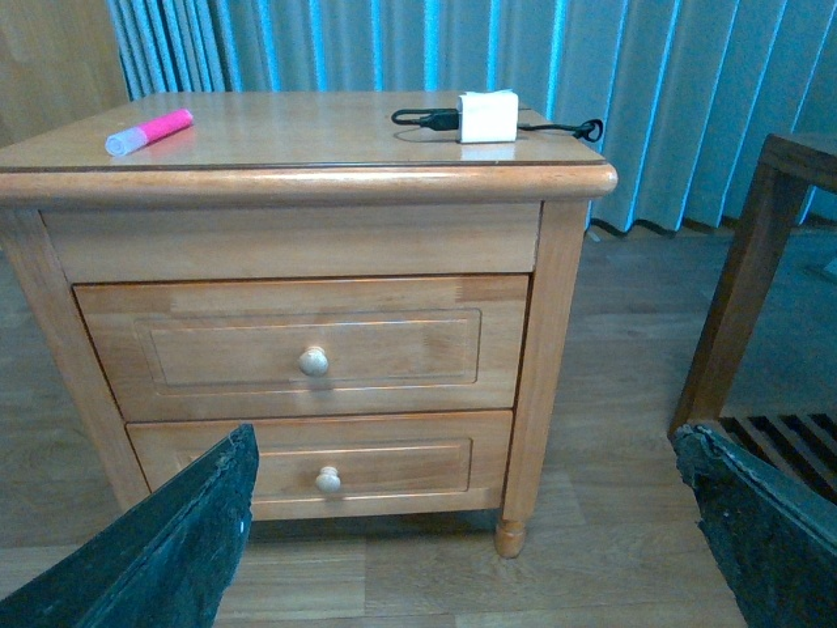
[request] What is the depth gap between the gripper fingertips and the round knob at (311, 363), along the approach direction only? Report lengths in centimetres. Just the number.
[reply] 29.3
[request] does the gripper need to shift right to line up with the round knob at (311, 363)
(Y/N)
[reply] N.
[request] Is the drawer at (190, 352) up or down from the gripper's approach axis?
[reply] down
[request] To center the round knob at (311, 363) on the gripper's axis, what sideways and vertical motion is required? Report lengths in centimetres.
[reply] left 10.1 / down 18.6
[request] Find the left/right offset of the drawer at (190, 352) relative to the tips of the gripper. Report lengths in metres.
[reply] left 0.209
